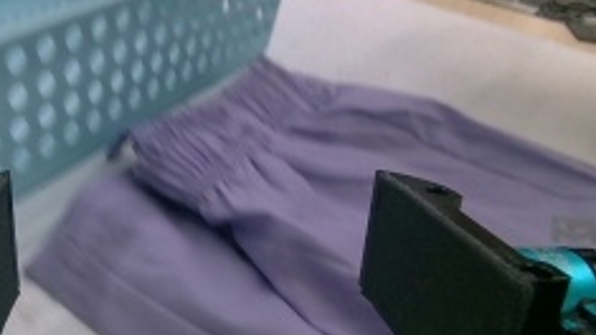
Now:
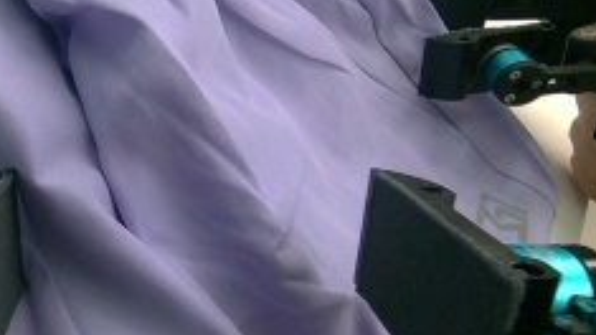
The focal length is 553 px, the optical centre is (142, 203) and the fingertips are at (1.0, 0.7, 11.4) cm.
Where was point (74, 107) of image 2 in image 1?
[249, 267]
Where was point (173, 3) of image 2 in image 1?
[278, 189]
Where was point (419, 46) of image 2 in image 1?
[458, 135]
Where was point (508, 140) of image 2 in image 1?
[562, 173]
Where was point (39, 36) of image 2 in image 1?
[218, 237]
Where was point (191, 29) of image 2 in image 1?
[292, 199]
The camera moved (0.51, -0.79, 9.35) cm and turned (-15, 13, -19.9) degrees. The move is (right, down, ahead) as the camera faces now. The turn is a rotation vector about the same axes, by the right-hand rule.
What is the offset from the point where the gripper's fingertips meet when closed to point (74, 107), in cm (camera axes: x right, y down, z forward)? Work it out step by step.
In image 1: (249, 267)
Lens distortion: small
With the camera's turn undone = (249, 267) rotated by (15, -13, 19.9) degrees = (121, 134)
Parallax in x = 121 - 74 = 47 px
Pixels from centre = 121 - 142 = -21 px
Depth = (focal length * move right - pixels from centre * move ahead) / parallax = (553 * 0.51 - (-21) * 9.35) / 47 = (282.03 - (-196.35)) / 47 = 478.38 / 47 = 10.2 cm
Right of the camera = (x - centre x) * depth / focal length = (74 - 142) * 10.2 / 553 = -1.3 cm
Down from the camera = (y - centre y) * depth / focal length = (107 - 203) * 10.2 / 553 = -1.8 cm
From the fingertips = (right, down, depth) - fingertips = (-1.3, -1.8, 10.2) - (1.0, 0.7, 11.4) = (-2.3, -2.5, -1.2) cm
Between the fingers? no
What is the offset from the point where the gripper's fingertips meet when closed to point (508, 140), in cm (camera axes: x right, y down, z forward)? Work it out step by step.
In image 1: (562, 173)
Lens distortion: small
With the camera's turn undone = (562, 173) rotated by (15, -13, 19.9) degrees = (407, 150)
Parallax in x = 407 - 508 = -101 px
Pixels from centre = 407 - 142 = 265 px
Depth = (focal length * move right - pixels from centre * move ahead) / parallax = (553 * 0.51 - 265 * 9.35) / (-101) = (282.03 - 2477.75) / (-101) = -2195.72 / (-101) = 21.7 cm
Right of the camera: about 14.5 cm
Down from the camera: about -2.5 cm
From the fingertips = (right, down, depth) - fingertips = (14.5, -2.5, 21.7) - (1.0, 0.7, 11.4) = (13.5, -3.2, 10.3) cm
Between the fingers? no
